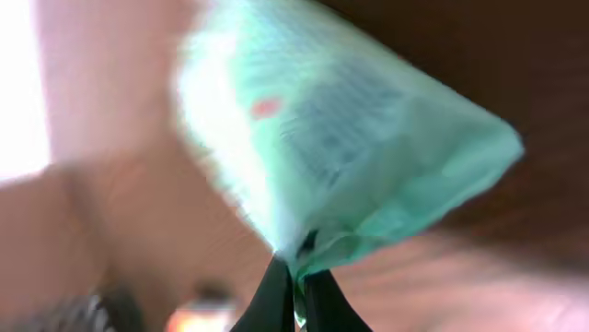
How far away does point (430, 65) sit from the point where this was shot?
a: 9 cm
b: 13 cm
a
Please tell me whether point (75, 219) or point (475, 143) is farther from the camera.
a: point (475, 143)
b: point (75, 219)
b
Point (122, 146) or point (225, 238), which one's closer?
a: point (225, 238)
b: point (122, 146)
a
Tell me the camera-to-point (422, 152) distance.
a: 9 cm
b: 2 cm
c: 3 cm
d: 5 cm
a
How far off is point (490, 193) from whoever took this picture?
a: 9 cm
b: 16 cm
a
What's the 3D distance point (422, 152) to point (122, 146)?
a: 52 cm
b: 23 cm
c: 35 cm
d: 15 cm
c
